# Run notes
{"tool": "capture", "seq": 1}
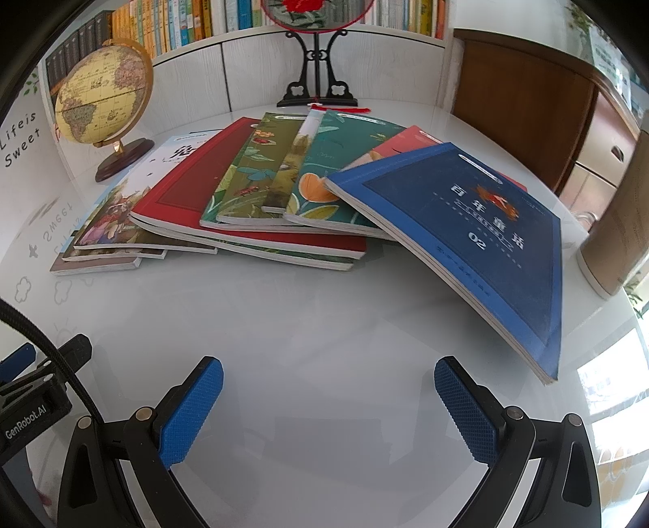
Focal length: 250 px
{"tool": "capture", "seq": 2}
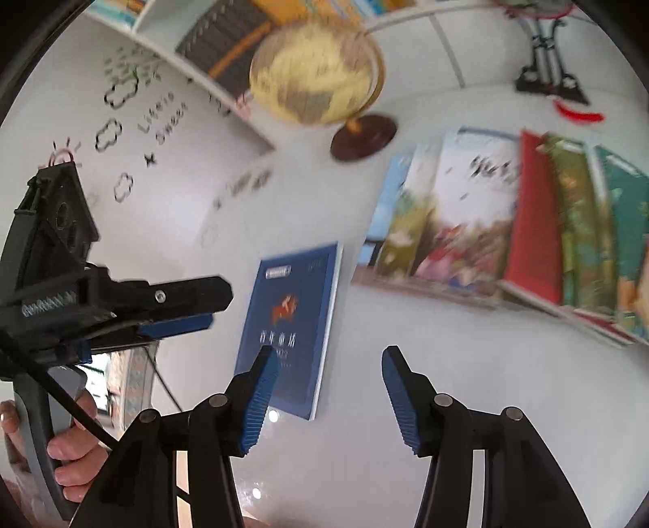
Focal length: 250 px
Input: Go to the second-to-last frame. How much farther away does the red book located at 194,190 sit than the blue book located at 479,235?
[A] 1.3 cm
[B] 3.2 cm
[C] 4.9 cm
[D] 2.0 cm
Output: B
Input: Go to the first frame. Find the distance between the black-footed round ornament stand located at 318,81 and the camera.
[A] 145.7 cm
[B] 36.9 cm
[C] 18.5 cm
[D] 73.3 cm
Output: B
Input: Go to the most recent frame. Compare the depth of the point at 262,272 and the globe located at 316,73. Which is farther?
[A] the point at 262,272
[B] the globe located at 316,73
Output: A
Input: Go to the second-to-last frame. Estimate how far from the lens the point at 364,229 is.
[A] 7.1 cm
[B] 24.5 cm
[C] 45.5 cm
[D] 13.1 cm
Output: D
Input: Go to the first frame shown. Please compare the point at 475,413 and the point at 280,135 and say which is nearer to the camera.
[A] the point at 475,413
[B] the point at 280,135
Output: A
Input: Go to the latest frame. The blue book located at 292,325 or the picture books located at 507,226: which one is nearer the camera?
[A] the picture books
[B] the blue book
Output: A
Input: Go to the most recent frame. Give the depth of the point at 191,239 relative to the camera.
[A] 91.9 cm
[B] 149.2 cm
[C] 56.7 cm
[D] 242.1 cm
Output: B
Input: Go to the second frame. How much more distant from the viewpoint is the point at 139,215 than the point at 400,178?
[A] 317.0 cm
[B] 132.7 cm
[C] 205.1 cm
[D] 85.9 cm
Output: D
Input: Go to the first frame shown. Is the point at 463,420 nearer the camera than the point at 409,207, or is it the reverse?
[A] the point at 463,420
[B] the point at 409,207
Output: A
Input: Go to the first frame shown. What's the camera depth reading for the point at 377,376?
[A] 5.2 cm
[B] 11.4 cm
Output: B
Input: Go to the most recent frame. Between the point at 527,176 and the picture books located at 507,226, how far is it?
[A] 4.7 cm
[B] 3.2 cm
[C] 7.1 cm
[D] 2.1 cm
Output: C
